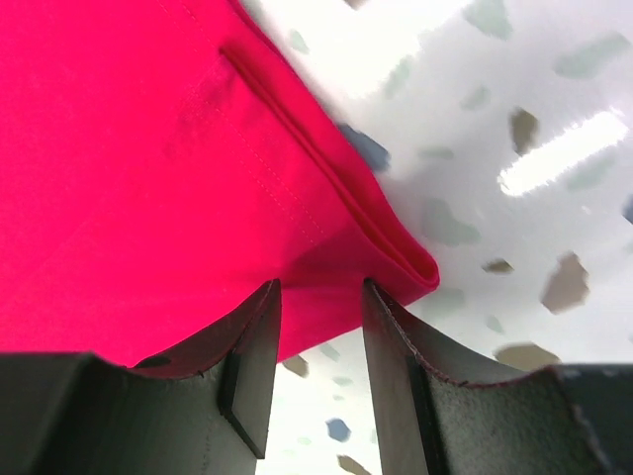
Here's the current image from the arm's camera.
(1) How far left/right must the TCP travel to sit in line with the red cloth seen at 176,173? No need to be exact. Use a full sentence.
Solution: Measured sideways from the fingers, the position of the red cloth seen at 176,173 is 6 cm to the left.
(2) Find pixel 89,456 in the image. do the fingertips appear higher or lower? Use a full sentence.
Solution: The fingertips are higher in the image.
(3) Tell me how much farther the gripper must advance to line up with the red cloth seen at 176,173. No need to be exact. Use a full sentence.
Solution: The forward distance from the fingertips along the approach axis to the red cloth seen at 176,173 is 4 cm.
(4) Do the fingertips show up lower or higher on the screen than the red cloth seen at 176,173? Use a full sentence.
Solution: The fingertips are lower in the photo.
